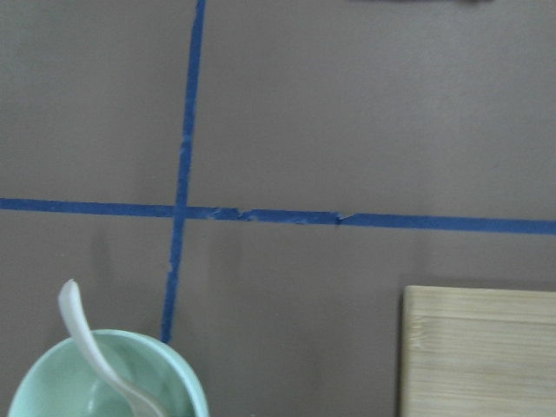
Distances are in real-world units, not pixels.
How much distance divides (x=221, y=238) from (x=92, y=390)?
139 mm

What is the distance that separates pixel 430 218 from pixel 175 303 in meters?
0.200

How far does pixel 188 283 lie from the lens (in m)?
0.310

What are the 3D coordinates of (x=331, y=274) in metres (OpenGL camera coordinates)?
(0.039, -0.049, -0.291)

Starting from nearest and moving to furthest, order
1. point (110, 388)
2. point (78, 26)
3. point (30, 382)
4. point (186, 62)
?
point (30, 382) < point (110, 388) < point (186, 62) < point (78, 26)

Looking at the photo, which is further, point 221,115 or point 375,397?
point 221,115

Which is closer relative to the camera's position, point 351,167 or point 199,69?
point 351,167

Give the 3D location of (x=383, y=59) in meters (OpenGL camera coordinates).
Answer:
(0.080, 0.113, -0.306)

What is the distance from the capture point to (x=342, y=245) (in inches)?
11.51

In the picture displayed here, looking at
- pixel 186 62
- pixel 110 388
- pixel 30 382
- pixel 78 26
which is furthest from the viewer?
pixel 78 26

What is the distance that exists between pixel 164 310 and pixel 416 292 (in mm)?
187

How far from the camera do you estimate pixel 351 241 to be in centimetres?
29.2

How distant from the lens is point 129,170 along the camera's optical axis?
333 mm

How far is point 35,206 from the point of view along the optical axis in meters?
0.345

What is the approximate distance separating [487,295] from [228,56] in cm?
26.4

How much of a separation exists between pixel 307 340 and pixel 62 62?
1.057 feet

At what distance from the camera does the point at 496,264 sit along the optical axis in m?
0.271

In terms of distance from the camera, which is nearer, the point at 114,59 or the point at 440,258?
the point at 440,258

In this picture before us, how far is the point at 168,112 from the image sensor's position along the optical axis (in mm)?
334

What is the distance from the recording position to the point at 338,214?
29.6 cm

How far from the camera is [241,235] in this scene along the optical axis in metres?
0.307

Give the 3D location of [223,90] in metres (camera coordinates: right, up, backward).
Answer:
(-0.044, 0.095, -0.327)

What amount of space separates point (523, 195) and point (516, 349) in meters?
0.102
